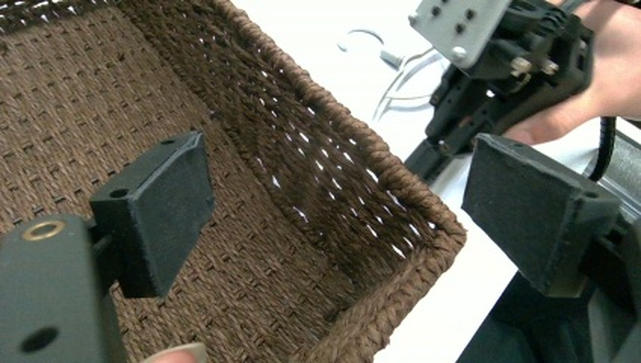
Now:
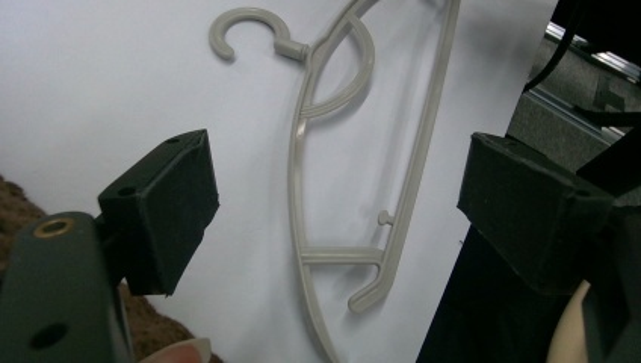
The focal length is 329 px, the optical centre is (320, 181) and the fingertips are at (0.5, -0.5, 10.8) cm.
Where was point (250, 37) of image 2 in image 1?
[361, 38]
